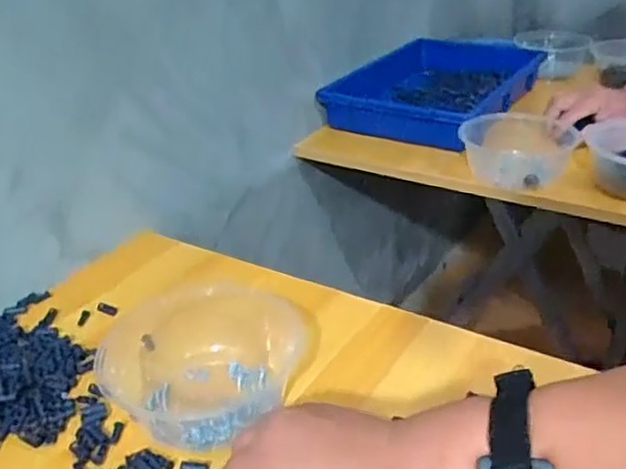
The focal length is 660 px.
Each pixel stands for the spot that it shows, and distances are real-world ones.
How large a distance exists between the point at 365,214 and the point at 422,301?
0.29 m

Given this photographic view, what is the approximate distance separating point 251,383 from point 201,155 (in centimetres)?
37.7

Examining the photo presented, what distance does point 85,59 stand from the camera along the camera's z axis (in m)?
0.68

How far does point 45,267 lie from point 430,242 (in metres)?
0.83

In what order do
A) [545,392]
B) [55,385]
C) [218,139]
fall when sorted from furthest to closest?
1. [218,139]
2. [55,385]
3. [545,392]

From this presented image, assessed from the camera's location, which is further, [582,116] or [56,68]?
[582,116]

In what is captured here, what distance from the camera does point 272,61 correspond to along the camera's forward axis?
892mm

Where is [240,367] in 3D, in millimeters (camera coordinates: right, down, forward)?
(-56, 104, 515)

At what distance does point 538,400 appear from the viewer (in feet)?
1.04

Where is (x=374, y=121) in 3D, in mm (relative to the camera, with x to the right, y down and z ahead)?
(87, -159, 920)

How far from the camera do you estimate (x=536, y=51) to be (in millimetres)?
1068

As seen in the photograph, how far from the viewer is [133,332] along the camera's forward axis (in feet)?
1.86

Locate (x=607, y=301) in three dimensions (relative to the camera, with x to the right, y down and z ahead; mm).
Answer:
(496, 114, 1087)

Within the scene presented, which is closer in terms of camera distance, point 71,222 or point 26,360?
point 26,360

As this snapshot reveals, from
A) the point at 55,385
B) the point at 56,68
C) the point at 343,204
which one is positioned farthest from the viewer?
the point at 343,204

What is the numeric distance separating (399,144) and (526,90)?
11.58 inches

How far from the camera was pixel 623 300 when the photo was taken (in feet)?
3.51

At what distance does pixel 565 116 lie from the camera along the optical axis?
89.6cm

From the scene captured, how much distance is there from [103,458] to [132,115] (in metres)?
0.39

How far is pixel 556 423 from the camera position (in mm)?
301

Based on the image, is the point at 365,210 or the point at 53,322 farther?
the point at 365,210

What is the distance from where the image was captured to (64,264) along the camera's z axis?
0.66 metres

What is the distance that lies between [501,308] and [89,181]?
2.627 ft
